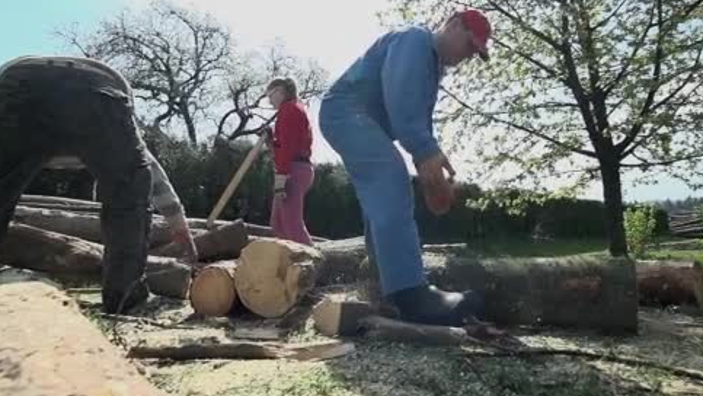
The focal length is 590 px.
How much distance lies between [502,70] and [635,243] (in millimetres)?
5980

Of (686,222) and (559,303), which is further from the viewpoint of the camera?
(686,222)

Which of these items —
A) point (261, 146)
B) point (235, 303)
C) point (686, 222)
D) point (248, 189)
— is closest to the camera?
point (235, 303)

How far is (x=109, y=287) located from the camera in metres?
3.19

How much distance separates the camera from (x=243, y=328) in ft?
10.8

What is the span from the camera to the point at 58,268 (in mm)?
4368

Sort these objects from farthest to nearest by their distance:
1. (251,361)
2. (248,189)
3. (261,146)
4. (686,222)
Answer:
(686,222) > (248,189) > (261,146) > (251,361)

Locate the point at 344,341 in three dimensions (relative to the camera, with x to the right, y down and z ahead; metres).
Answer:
(-0.03, 0.68, 2.81)

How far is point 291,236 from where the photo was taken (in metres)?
5.34

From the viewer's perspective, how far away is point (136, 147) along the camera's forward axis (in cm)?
313

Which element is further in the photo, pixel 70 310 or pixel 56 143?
pixel 56 143

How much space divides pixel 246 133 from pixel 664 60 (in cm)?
2415

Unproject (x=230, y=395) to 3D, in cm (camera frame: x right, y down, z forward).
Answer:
(-42, 68, 207)

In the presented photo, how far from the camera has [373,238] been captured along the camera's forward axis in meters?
3.03

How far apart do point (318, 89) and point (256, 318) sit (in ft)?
92.0

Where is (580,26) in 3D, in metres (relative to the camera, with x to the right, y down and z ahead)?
(2.84, -2.12, 7.22)

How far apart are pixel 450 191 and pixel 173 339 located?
151cm

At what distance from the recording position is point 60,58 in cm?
309

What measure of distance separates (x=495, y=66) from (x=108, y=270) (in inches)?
257

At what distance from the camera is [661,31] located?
6750 mm

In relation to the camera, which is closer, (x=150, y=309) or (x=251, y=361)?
(x=251, y=361)

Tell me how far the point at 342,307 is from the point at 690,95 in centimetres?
603

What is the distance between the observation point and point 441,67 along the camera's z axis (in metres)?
3.03
